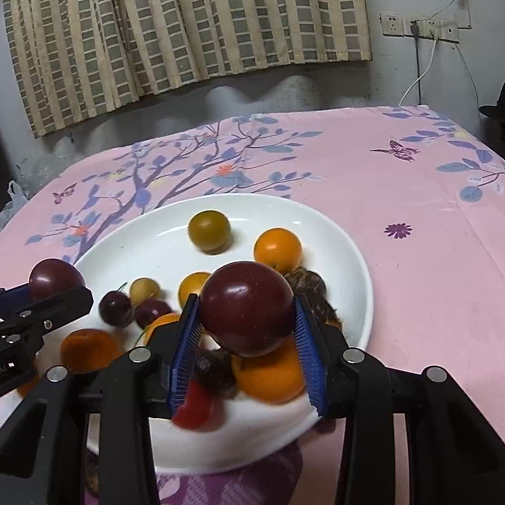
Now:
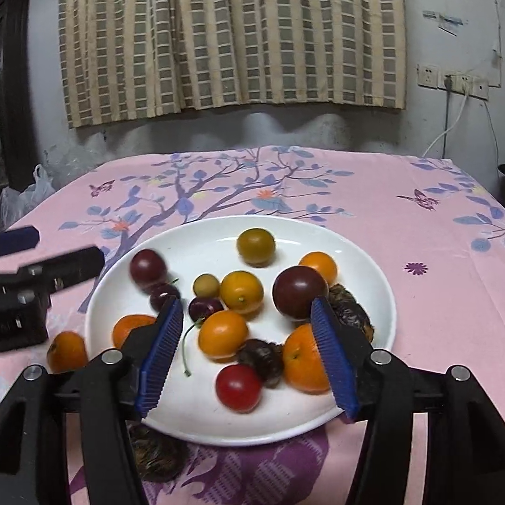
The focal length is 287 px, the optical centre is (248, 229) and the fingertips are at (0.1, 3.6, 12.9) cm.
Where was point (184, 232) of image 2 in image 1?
[135, 227]
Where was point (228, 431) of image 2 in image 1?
[185, 453]
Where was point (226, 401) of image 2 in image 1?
[176, 420]
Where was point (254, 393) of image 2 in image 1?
[204, 411]
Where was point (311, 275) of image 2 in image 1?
[249, 274]
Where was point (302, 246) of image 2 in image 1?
[261, 222]
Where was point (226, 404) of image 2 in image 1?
[178, 423]
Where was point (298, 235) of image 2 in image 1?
[257, 210]
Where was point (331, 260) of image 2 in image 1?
[293, 236]
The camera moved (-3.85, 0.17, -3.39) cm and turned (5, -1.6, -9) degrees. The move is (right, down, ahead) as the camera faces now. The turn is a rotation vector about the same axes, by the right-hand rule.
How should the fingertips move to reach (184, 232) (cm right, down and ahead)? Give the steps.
Match in image 1: (135, 227)
Lens distortion: too large to triangulate
Depth by eye ≈ 32.1 cm
Right of the camera = (x - centre x) × depth / focal length = (184 - 248) × 32.1 / 287 = -7.2 cm
Down from the camera = (y - centre y) × depth / focal length = (232 - 229) × 32.1 / 287 = 0.3 cm
Offset = (right, down, depth) - fingertips = (-7.2, 0.3, 32.1) - (0.1, 3.6, 12.9) = (-7.3, -3.3, 19.2) cm
If I closed now, would that point be between the fingertips? no
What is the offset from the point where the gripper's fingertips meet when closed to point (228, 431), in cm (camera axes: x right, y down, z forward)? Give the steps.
Match in image 1: (185, 453)
Lens distortion: too large to triangulate
Depth by eye ≈ 13.3 cm
Right of the camera ≈ -1.1 cm
Down from the camera ≈ 11.5 cm
Offset = (right, down, depth) - fingertips = (-1.1, 11.5, 13.3) - (0.1, 3.6, 12.9) = (-1.2, 7.9, 0.4) cm
If I closed now, would that point be between the fingertips? no
